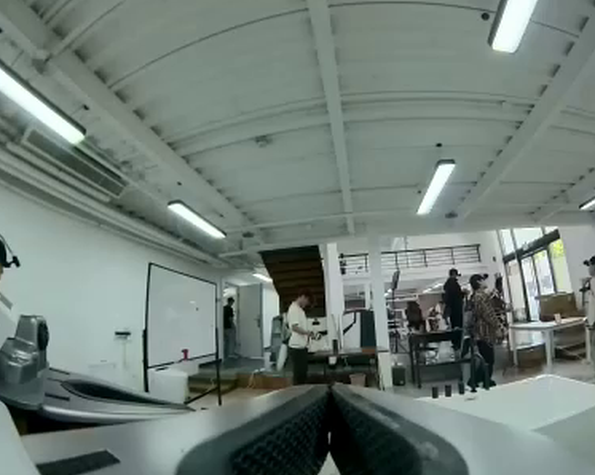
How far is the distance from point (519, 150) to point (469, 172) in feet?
2.788

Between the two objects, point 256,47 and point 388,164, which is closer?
point 256,47

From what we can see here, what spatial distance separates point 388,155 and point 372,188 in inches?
29.48

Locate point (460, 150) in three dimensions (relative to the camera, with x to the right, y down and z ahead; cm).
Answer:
(190.9, -109.9, 247.5)

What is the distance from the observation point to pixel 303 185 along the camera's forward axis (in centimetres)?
334.6

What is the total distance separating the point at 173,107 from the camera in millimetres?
2050

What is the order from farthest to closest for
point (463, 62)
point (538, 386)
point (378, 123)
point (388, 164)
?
point (388, 164) > point (378, 123) > point (463, 62) > point (538, 386)

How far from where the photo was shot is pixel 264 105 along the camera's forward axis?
83.14 inches

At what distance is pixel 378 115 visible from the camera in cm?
215.9

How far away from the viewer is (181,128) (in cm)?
230.0

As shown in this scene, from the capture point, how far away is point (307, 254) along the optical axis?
520.3 cm

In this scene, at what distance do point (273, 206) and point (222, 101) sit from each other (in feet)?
6.542

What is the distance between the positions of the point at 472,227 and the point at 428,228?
92.0cm

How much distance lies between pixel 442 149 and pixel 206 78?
2.541m

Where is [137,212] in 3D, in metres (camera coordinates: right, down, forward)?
(-2.651, -0.453, 3.751)

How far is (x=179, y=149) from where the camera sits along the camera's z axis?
258.3cm

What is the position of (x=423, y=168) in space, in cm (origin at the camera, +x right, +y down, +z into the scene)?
(160.5, -93.6, 285.8)

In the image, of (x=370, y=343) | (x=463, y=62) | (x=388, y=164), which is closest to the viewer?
(x=463, y=62)

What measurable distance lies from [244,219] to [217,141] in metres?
1.790

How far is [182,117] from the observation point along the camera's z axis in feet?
7.105

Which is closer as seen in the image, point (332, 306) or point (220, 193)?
point (220, 193)

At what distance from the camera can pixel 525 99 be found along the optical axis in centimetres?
161.0

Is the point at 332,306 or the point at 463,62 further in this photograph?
the point at 332,306
